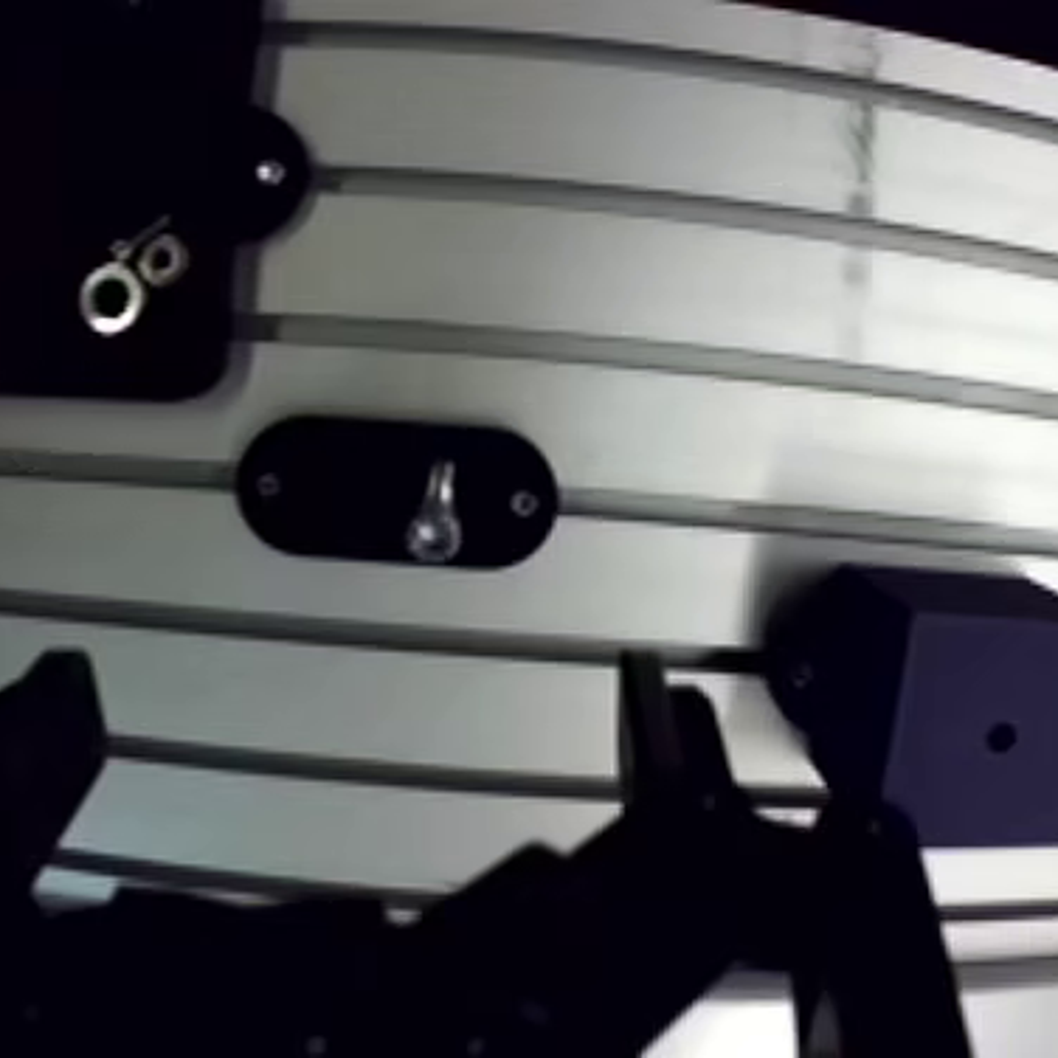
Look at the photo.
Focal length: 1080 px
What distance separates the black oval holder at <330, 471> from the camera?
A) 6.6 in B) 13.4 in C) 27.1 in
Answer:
B
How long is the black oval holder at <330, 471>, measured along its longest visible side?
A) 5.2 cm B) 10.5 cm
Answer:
B
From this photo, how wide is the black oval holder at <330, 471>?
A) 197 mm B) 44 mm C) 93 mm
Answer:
B
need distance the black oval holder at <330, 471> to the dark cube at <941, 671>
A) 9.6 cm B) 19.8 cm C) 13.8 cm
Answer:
B
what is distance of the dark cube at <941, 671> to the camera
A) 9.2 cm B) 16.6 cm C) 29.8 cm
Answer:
C
